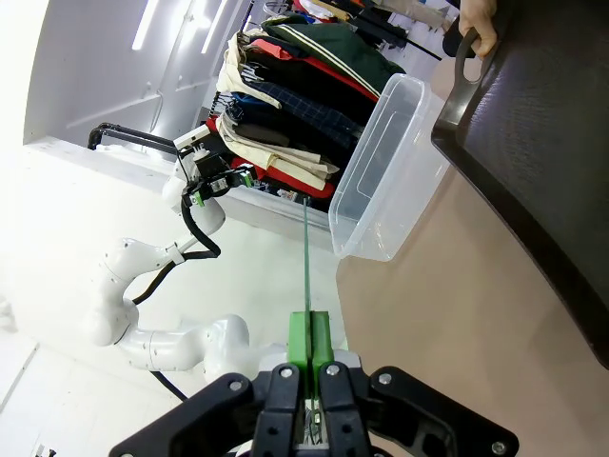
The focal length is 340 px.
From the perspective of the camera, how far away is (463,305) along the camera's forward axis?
0.389 meters

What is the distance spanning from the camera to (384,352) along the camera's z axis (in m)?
0.529

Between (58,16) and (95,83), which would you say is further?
(95,83)

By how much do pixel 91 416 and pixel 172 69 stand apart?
12.743ft

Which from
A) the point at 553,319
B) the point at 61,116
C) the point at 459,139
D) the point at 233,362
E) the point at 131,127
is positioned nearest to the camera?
the point at 553,319

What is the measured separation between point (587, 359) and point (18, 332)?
3.614 metres

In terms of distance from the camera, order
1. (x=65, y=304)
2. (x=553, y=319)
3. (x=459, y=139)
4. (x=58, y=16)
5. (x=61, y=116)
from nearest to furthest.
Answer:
(x=553, y=319), (x=459, y=139), (x=58, y=16), (x=61, y=116), (x=65, y=304)

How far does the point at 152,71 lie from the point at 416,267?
145.60 inches

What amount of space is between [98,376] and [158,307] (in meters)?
1.194

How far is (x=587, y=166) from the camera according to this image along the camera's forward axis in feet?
0.705

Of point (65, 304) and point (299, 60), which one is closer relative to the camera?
point (299, 60)

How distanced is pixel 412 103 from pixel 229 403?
24.58 inches

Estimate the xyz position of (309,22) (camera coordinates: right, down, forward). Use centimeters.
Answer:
(2.5, -114.3, 158.7)

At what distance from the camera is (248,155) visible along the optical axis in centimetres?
177.7

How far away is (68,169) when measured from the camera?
5.398ft

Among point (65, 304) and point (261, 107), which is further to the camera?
point (65, 304)

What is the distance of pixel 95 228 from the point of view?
5.973 feet

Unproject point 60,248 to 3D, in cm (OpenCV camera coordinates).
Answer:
(-162.9, 8.2, 188.0)

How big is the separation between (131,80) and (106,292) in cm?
284.7

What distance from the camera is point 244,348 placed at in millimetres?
811

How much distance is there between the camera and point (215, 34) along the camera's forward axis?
4.745 m

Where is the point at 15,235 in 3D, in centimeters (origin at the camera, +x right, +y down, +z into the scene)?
(-205.6, -0.7, 181.6)

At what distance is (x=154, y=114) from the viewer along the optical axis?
3.792 metres
